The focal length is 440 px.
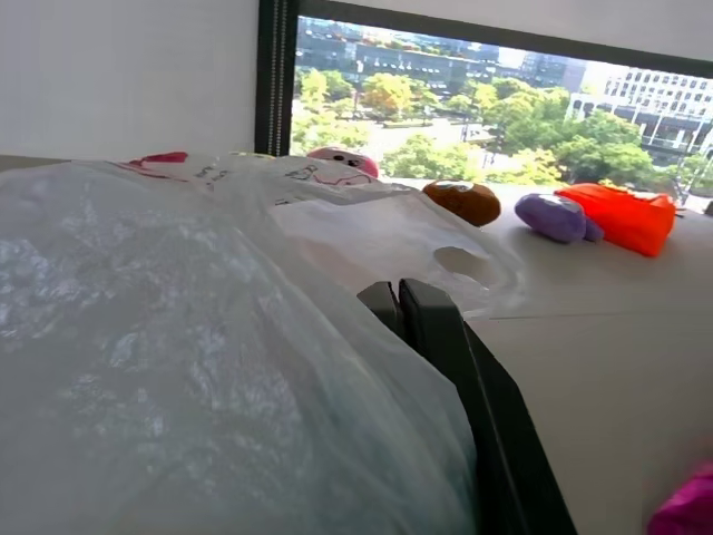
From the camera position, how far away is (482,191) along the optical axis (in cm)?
49.2

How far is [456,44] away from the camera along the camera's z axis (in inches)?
34.15

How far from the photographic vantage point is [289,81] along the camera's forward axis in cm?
72.9

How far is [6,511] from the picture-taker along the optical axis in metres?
0.066

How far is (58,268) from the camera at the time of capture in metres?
0.093

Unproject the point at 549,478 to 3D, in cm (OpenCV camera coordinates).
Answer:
(2.4, 2.7, 5.6)

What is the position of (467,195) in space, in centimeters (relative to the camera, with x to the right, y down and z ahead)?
(11.8, -8.1, 48.4)

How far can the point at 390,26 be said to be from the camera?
30.08 inches

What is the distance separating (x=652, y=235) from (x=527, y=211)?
14.7cm

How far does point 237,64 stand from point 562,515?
723mm

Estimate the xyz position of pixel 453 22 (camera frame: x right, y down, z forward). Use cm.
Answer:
(16.8, -44.0, 78.1)

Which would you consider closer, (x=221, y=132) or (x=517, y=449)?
(x=517, y=449)

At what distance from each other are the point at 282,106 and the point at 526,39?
50.8cm

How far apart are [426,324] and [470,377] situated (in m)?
0.012

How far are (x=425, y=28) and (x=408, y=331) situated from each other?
2.767ft

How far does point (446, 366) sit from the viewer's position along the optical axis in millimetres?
69

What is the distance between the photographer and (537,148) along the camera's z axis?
119.9 centimetres

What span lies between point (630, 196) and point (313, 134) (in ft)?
1.897

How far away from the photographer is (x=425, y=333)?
7.4 centimetres
